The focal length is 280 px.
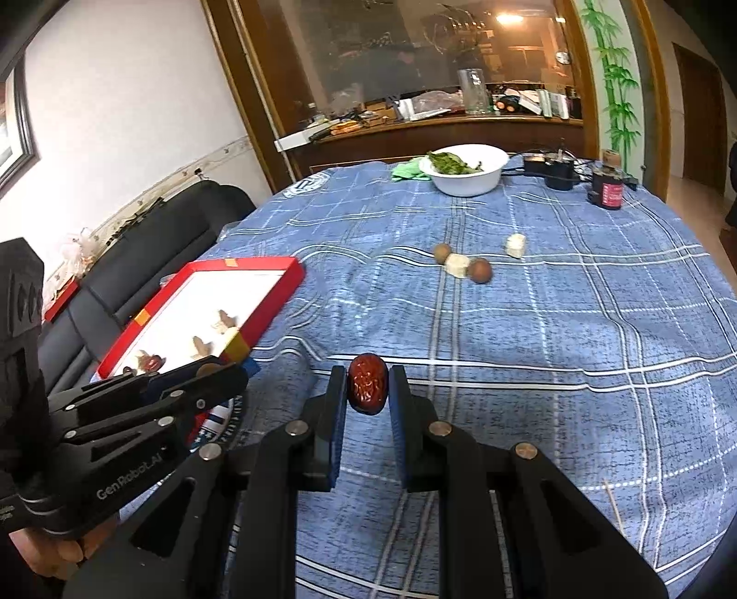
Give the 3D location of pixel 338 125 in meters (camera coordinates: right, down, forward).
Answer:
(-0.094, -0.631, 0.857)

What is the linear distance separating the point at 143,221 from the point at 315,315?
1209mm

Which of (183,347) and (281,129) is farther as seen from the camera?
(281,129)

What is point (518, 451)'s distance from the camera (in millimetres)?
63

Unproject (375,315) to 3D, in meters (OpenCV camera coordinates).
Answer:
(0.009, 0.009, 0.234)

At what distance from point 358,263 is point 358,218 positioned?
0.158 metres

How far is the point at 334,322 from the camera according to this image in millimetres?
240

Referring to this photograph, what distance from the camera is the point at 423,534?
107mm

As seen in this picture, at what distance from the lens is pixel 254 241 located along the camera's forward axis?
47.3cm

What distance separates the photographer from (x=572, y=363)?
152mm

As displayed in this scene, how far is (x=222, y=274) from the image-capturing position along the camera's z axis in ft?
1.274

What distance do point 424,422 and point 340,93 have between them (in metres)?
1.279

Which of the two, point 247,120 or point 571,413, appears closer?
point 571,413

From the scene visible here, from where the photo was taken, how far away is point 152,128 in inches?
34.77

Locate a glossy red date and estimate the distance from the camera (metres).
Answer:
[366,383], 0.114 metres

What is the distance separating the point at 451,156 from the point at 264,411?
414mm

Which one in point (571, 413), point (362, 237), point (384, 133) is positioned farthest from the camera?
point (384, 133)

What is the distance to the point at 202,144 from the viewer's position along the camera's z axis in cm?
113.8
